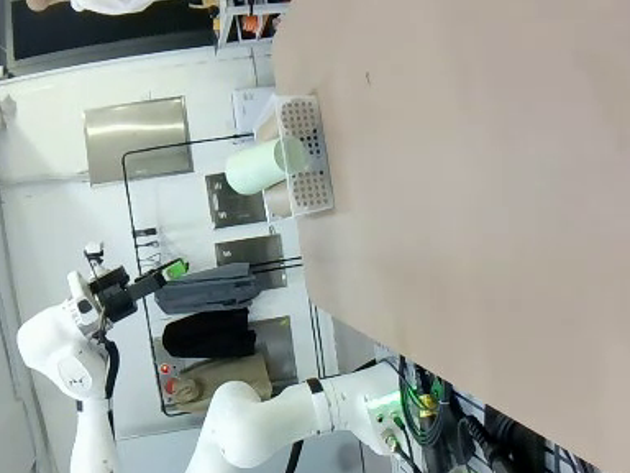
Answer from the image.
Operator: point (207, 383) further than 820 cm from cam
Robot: No
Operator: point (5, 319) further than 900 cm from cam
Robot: No
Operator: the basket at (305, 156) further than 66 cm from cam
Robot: Yes
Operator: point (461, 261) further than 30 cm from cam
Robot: Yes
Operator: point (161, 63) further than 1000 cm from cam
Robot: No
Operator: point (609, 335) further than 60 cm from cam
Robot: No
